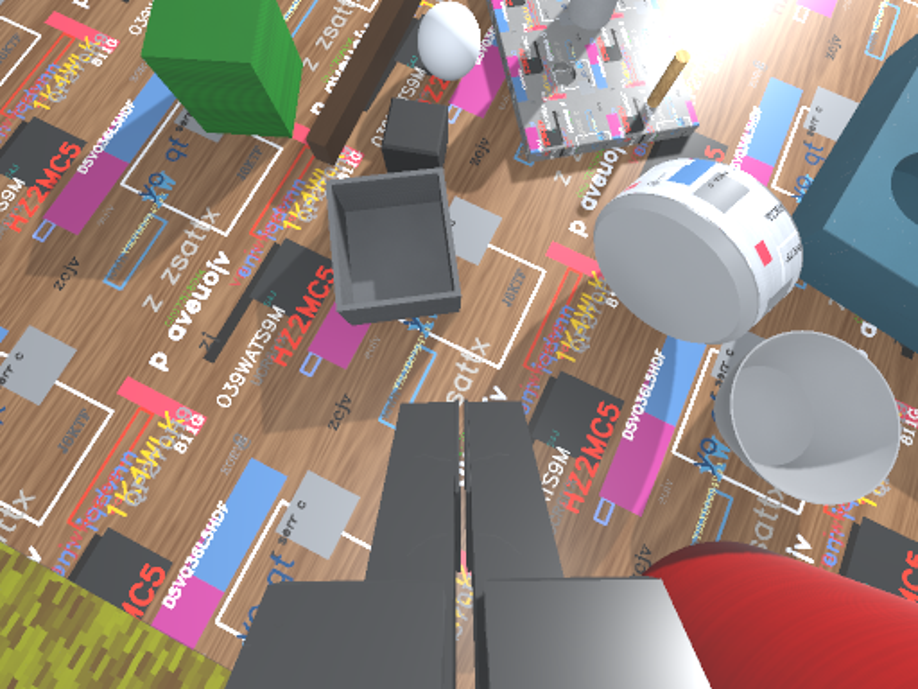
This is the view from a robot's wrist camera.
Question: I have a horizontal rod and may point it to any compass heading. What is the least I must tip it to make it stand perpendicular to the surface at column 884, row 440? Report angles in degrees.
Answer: 16 degrees.

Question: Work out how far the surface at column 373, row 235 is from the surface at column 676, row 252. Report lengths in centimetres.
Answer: 15.6 cm.

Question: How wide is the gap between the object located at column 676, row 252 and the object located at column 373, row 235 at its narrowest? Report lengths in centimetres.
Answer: 7.2 cm.

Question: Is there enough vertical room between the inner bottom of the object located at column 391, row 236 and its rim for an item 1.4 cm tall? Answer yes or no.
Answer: Yes.

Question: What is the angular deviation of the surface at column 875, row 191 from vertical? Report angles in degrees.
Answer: 90 degrees.

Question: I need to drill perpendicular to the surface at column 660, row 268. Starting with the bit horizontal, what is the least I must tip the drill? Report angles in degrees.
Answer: 0 degrees.

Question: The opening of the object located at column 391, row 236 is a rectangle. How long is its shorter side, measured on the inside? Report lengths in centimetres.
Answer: 5.6 cm.

